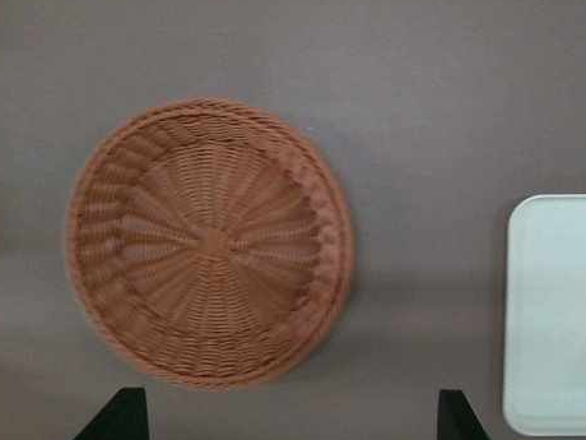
distance camera to point 87,17: 55.4 centimeters
depth reading for point 427,412: 53.9 centimeters
d(point 271,411, point 29,357): 29.0 centimeters
estimated depth of point 164,438: 58.2 centimeters
point 386,227 / point 87,17 distance: 39.2 centimeters
depth to point 483,200: 51.3 centimeters
point 271,411 depth estimate: 56.2 centimeters
d(point 164,438, point 483,200): 45.3 centimeters
